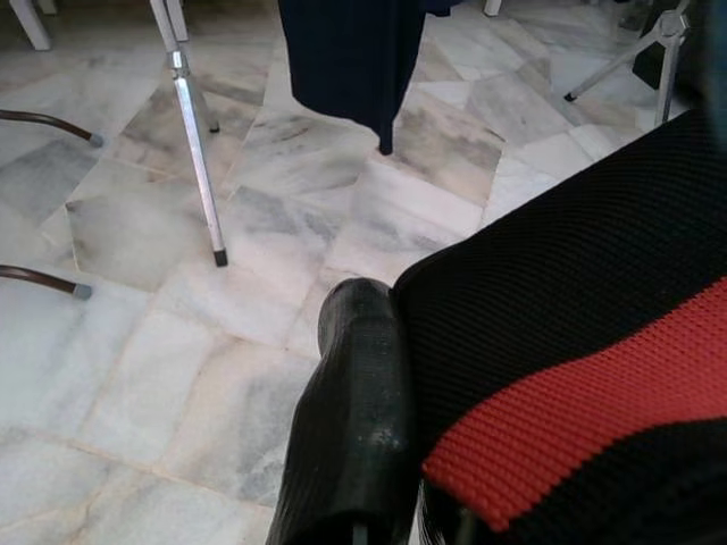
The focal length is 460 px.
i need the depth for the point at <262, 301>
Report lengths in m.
0.841 m.
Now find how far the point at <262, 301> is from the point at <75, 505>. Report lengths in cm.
40.8 cm.
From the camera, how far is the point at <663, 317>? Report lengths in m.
0.063 m.
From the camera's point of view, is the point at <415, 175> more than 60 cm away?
Yep.
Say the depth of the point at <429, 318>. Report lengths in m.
0.076 m.
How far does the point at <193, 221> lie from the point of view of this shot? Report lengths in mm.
936 mm.
